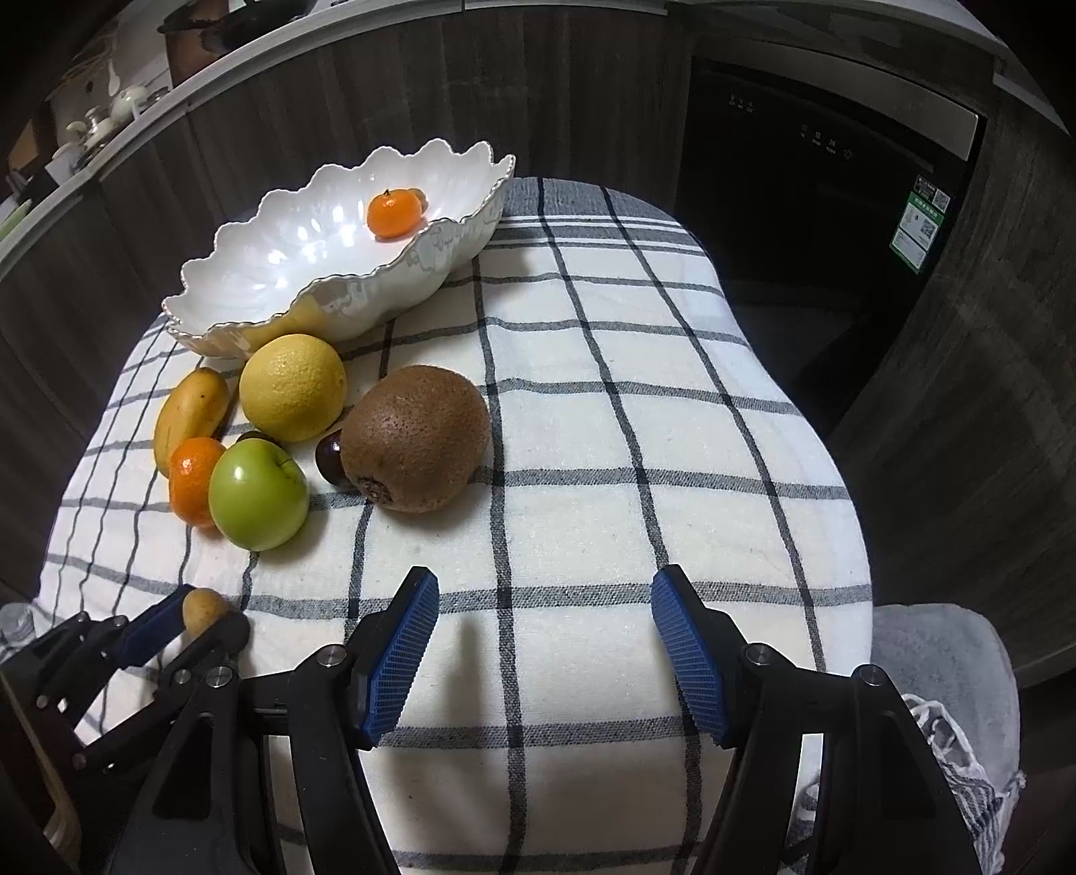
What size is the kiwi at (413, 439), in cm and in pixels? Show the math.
Actual size ≈ 5.9 cm
Edge pixels: (373, 501), (456, 373)
Size in pixels = √((456 − 373)² + (501 − 373)²) = 153 px
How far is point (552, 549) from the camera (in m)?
0.160
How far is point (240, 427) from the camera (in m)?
0.207
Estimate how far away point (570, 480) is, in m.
0.177
